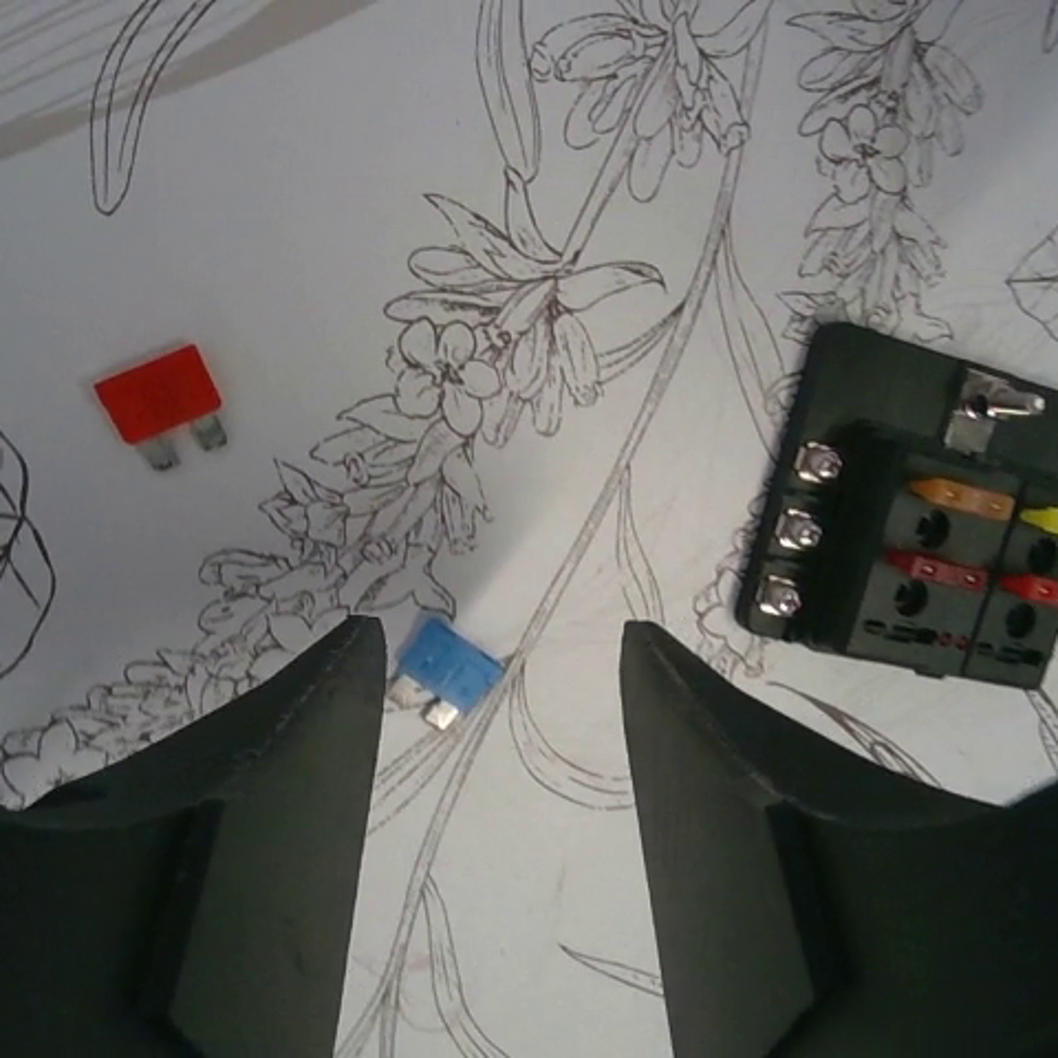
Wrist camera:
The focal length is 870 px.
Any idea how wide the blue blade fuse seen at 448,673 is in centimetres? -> 2.0
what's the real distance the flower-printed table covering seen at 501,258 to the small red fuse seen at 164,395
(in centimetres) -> 6.8
